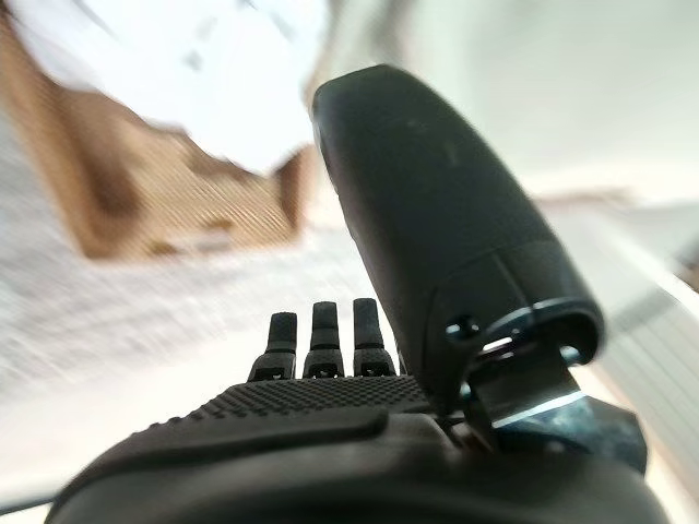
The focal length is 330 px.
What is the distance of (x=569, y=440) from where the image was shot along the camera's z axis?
48 mm

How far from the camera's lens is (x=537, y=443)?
0.05 m

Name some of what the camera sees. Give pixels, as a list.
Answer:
- cloth (164, 66)
- basket (132, 197)
